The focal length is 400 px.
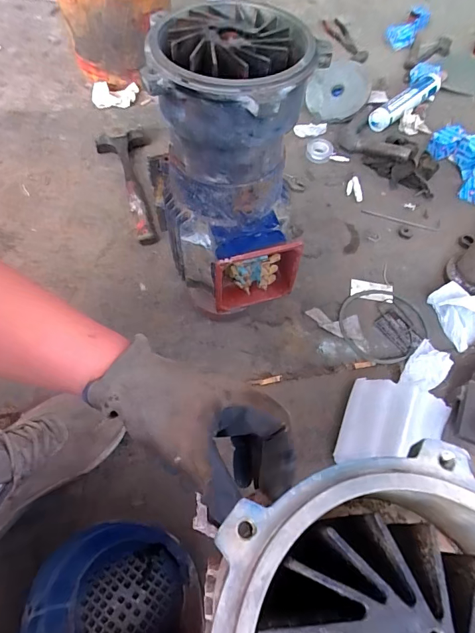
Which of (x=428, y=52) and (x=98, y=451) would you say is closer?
(x=98, y=451)

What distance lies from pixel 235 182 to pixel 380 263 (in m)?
0.459

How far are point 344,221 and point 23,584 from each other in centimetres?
81.9

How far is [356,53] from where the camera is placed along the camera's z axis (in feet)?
3.698

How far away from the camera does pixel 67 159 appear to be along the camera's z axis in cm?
90.0

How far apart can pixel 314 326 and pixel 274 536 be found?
56.9 centimetres

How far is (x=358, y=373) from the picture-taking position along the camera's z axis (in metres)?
0.677

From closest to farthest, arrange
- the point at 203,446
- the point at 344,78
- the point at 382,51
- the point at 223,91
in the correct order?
the point at 203,446 → the point at 223,91 → the point at 344,78 → the point at 382,51

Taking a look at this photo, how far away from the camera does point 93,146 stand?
2.934 feet

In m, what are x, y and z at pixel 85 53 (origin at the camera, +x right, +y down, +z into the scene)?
(-0.393, -0.679, 1.023)

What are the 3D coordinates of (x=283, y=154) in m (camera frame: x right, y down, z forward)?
(0.053, -0.186, 0.457)

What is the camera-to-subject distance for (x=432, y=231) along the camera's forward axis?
0.835 meters

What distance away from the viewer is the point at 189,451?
0.920 ft

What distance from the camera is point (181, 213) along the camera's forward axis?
492mm

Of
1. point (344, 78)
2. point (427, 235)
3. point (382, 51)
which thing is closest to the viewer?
point (427, 235)

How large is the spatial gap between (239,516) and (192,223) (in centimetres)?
38.4

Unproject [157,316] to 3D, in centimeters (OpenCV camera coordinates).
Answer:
(-14.6, 0.1, 72.4)

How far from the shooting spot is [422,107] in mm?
1016

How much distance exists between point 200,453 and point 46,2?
4.649ft

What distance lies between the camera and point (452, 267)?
0.769 m

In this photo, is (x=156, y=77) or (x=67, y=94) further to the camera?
(x=67, y=94)

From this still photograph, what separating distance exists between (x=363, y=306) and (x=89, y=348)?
1.856ft

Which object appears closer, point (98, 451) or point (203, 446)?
point (203, 446)
